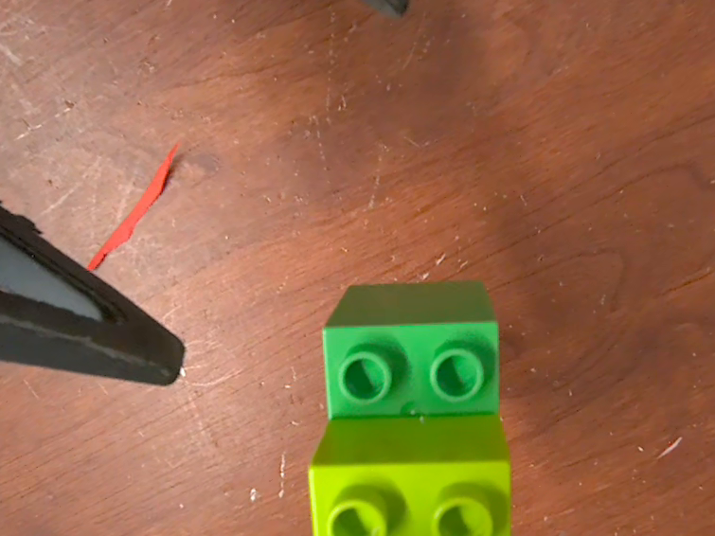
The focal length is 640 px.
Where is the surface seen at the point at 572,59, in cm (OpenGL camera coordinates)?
(7.6, 6.7, -22.6)

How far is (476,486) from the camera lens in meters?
0.093

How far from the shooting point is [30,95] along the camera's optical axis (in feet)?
0.820

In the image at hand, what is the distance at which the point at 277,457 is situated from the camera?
26.5 centimetres

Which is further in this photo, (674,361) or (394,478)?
(674,361)

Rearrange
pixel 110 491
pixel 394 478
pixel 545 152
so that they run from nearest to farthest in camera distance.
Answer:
1. pixel 394 478
2. pixel 545 152
3. pixel 110 491

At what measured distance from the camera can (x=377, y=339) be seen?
0.111 metres

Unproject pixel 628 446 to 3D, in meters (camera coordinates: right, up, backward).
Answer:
(0.113, -0.069, -0.248)

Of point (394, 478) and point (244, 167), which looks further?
point (244, 167)

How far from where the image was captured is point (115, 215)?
0.254 m

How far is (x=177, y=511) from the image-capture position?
0.275m

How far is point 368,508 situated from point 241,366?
0.568 feet

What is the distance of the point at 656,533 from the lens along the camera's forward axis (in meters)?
0.253

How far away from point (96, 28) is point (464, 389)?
19.7 cm

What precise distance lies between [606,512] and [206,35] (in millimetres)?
233

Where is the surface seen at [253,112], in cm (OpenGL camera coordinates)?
(-3.6, 5.0, -24.2)

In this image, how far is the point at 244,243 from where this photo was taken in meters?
0.251

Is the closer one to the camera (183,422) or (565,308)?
(565,308)

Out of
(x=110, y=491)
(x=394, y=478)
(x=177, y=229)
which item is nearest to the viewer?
(x=394, y=478)

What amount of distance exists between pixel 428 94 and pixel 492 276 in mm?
66

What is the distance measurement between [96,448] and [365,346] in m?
0.205

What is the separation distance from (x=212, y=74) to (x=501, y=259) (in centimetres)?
12.0

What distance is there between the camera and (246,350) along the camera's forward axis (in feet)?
0.847
